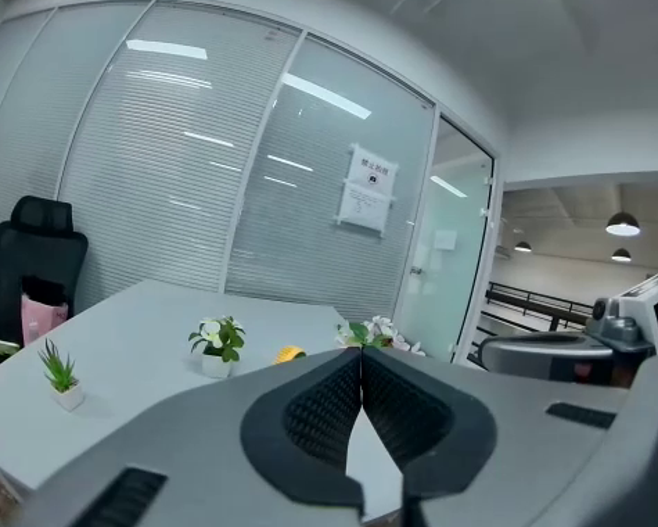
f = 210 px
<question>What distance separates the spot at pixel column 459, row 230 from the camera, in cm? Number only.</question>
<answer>173.1</answer>
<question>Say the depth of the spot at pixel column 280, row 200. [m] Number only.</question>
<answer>1.072</answer>
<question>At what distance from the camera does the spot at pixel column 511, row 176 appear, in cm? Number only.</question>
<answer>157.2</answer>
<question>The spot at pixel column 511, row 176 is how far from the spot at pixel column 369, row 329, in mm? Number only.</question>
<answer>2324</answer>
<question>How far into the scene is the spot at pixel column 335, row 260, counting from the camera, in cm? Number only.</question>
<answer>121.7</answer>
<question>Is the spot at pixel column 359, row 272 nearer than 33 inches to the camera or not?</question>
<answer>No.</answer>
